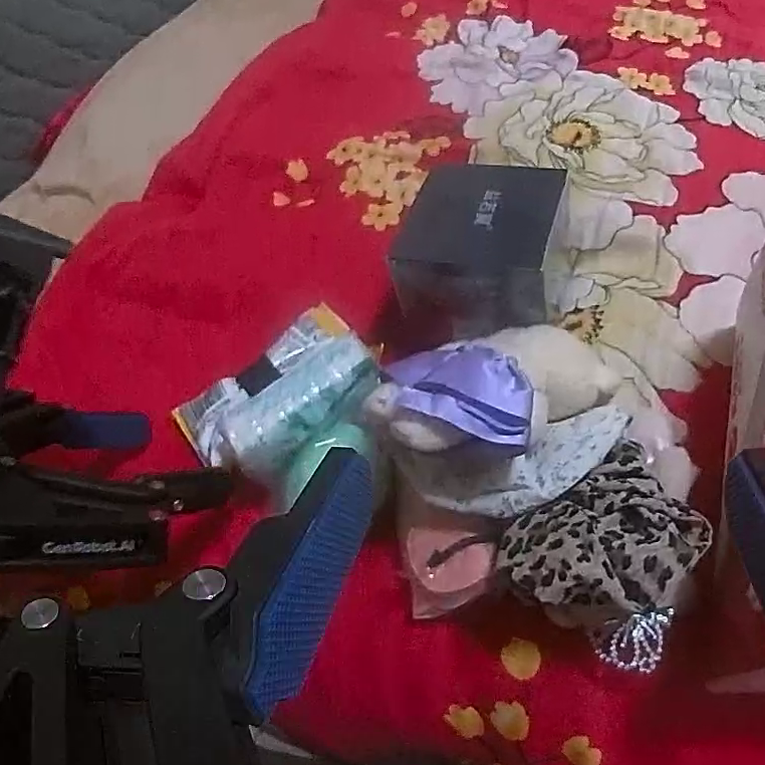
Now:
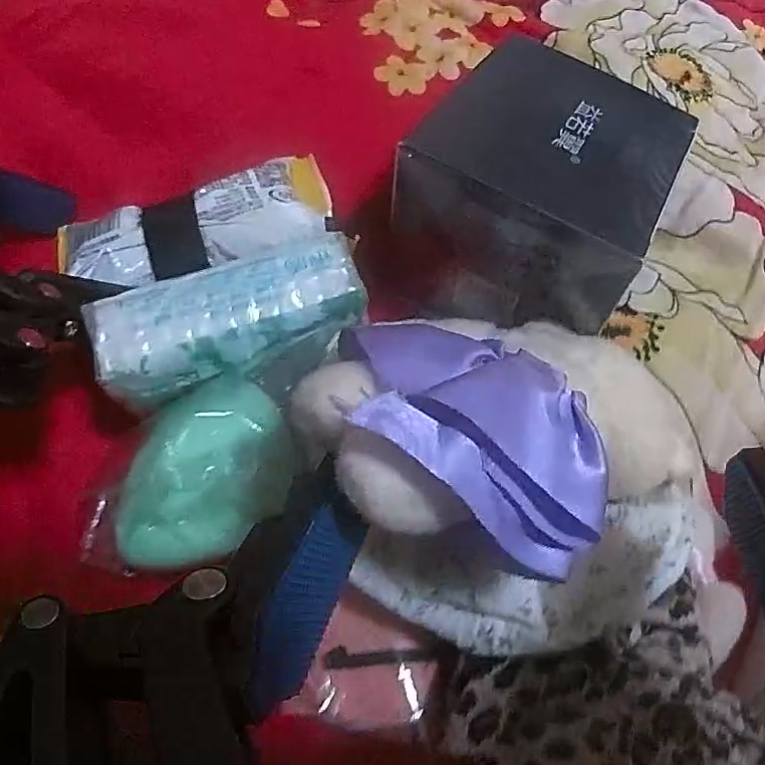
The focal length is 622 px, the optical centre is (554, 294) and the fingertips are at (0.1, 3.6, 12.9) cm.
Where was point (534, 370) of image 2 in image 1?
[481, 351]
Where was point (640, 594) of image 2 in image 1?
[589, 454]
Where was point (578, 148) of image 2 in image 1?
[489, 220]
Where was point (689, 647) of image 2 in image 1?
[636, 479]
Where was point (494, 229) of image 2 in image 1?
[460, 287]
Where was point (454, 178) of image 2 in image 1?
[426, 266]
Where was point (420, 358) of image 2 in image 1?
[417, 368]
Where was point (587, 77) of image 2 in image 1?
[488, 173]
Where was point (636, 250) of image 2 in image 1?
[538, 266]
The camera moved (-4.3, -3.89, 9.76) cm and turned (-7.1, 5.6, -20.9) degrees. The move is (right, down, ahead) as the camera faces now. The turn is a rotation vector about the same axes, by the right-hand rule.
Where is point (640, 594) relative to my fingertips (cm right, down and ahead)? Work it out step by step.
Same point in image 1: (589, 454)
Lens distortion: too large to triangulate
Depth by eye ≈ 12.4 cm
Right of the camera ≈ 1.9 cm
Down from the camera ≈ 6.6 cm
Offset = (right, down, depth) - fingertips = (1.9, 6.6, 12.4) - (0.1, 3.6, 12.9) = (1.8, 3.0, -0.5) cm
If I closed now, would that point be between the fingertips? no
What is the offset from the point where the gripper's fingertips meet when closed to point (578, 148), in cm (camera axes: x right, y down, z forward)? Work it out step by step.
Same point in image 1: (489, 220)
Lens distortion: small
Corrected for the turn = (489, 220) rotated by (7.1, -5.6, 20.9) degrees = (472, 110)
Shift in x = 472 - 578 = -106 px
Pixels from centre = 472 - 554 = -82 px
Depth = (focal length × move right - pixels from centre × move ahead) / shift = (622 × (-4.3) - (-82) × 9.76) / (-106) = (-2674.6 - (-800.32)) / (-106) = -1874.28 / (-106) = 17.7 cm
Right of the camera = (x - centre x) × depth / focal length = (578 - 554) × 17.7 / 622 = 0.7 cm
Down from the camera = (y - centre y) × depth / focal length = (148 - 294) × 17.7 / 622 = -4.2 cm
Offset = (right, down, depth) - fingertips = (0.7, -4.2, 17.7) - (0.1, 3.6, 12.9) = (0.6, -7.8, 4.8) cm
If I closed now, would that point be between the fingertips? no
